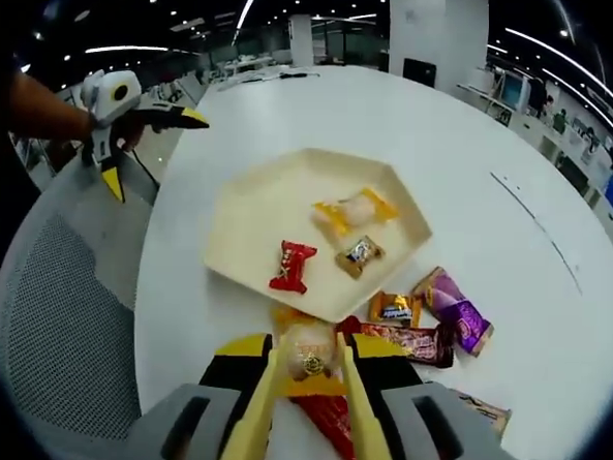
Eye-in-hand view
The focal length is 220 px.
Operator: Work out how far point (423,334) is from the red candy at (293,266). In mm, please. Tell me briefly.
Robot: Best guess: 116 mm.
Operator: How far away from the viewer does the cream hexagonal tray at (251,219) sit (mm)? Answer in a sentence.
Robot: Its depth is about 232 mm.
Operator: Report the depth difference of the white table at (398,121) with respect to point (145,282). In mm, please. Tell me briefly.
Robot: Around 247 mm deeper.
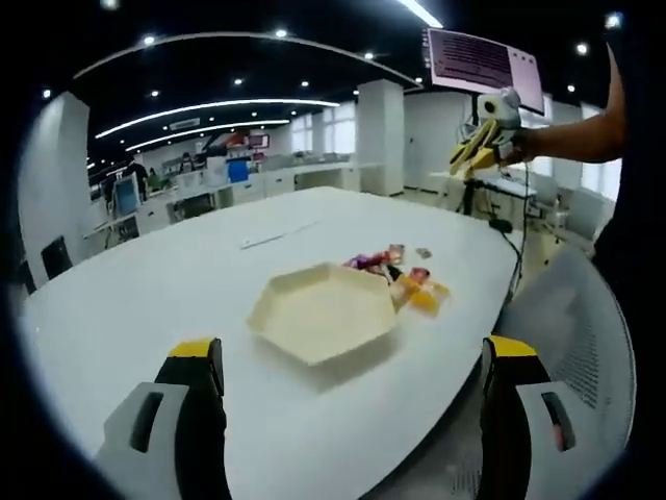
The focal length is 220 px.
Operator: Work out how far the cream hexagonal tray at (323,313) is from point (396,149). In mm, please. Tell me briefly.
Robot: Best guess: 4650 mm.
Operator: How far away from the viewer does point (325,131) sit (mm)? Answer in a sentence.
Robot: Its depth is about 5511 mm.
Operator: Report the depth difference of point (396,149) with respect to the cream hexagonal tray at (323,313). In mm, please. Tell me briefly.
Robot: Around 3950 mm deeper.
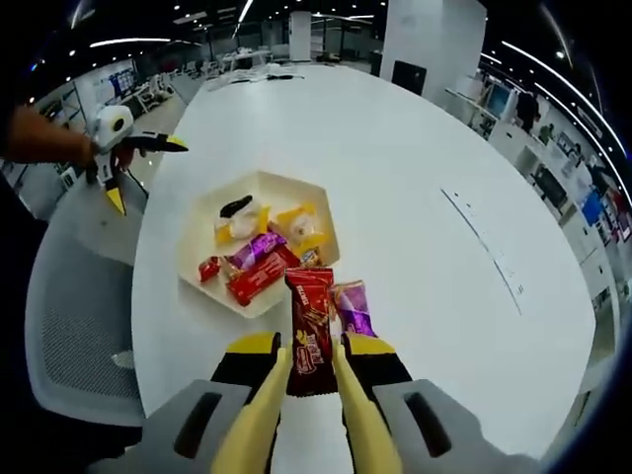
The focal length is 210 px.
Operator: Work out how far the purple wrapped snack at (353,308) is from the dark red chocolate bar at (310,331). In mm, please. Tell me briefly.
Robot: Best guess: 91 mm.
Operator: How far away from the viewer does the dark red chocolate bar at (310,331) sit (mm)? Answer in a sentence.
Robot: Its depth is about 129 mm.
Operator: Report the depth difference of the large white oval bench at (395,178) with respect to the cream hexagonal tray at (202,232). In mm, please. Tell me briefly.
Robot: Around 97 mm deeper.
